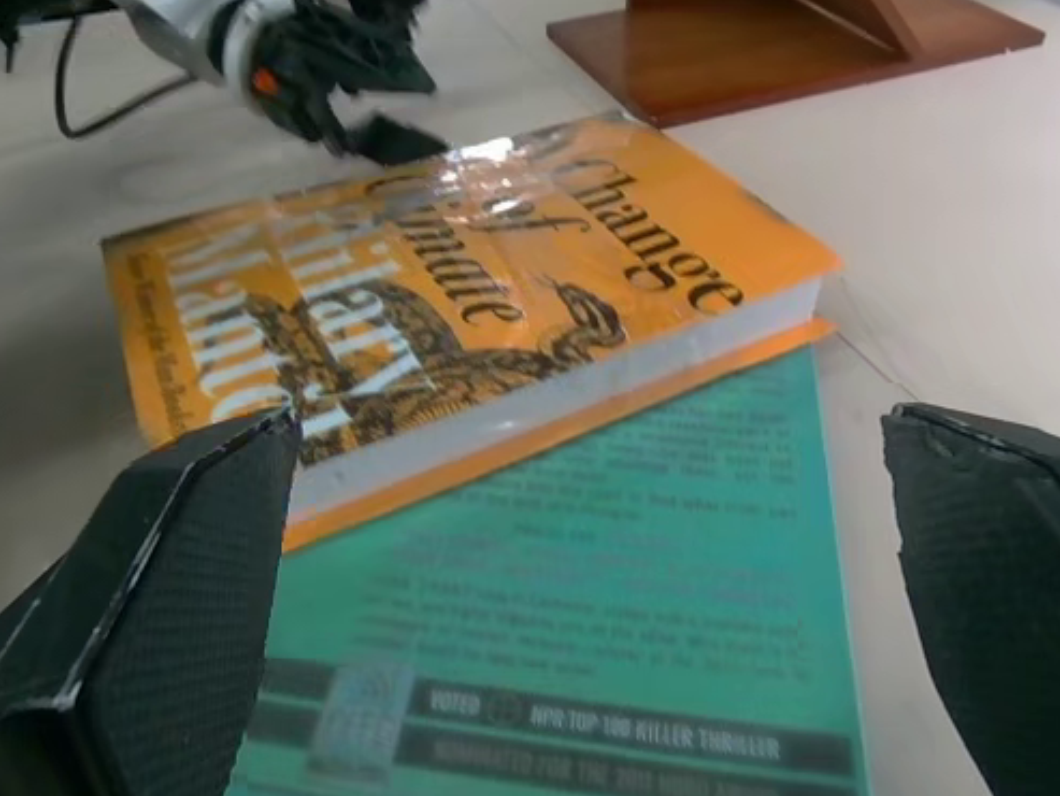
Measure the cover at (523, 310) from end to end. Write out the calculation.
Real size ≈ 22.5 cm
Edges: (139, 408), (812, 237)
Apparent size = √((812 - 139)² + (408 - 237)²) = 694 px
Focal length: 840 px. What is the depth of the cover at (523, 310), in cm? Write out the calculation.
Distance = focal length × real size / apparent size = 840 × 22.5 / 694 = 27.2 cm
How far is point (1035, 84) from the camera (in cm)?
48.7
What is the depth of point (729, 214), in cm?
30.5
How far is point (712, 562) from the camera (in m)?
0.228
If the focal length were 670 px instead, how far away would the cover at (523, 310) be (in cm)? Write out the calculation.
Distance = focal length × real size / apparent size = 670 × 22.5 / 694 = 21.7 cm
